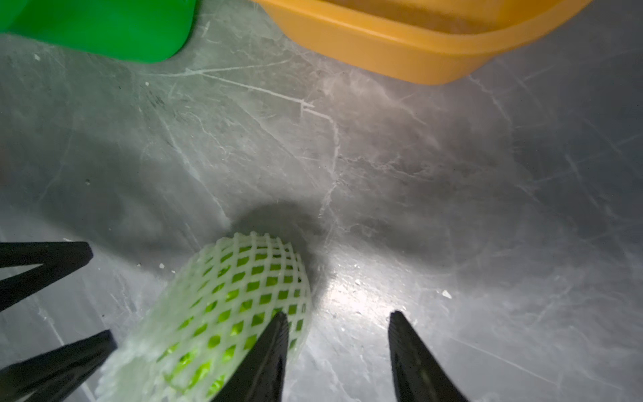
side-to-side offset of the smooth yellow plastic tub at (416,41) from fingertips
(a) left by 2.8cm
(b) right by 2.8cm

(b) right by 2.8cm

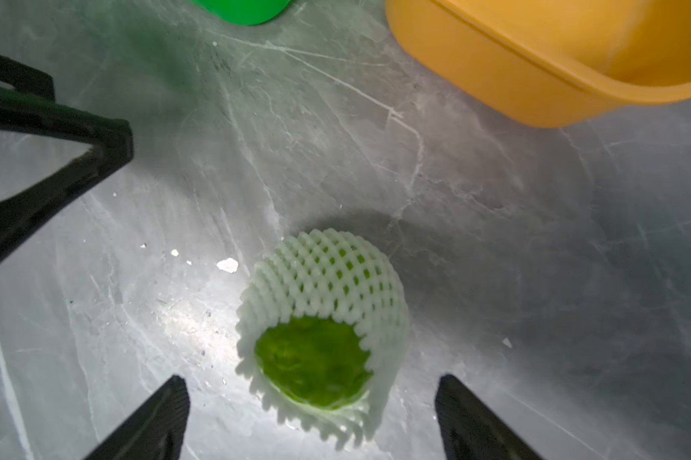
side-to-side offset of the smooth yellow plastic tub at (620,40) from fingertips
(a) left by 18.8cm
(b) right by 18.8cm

(b) right by 18.8cm

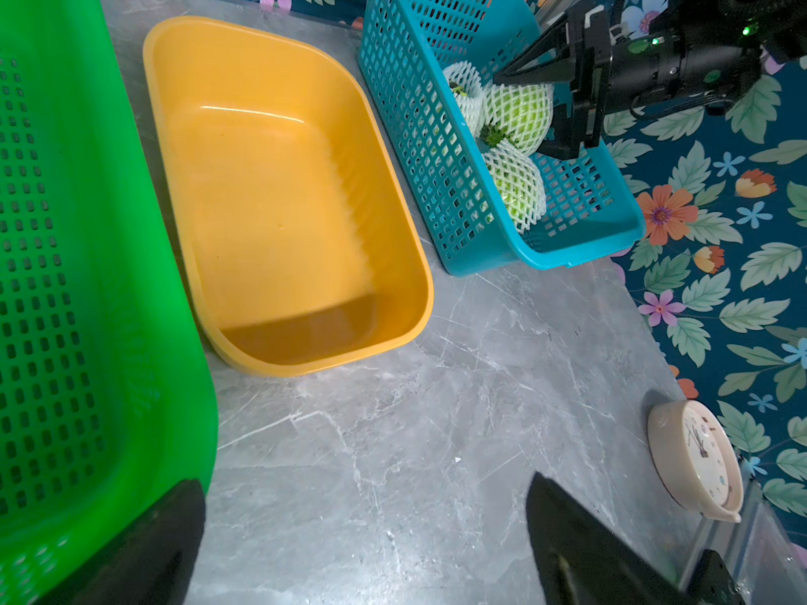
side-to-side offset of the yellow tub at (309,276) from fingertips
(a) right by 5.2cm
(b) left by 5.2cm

(b) left by 5.2cm

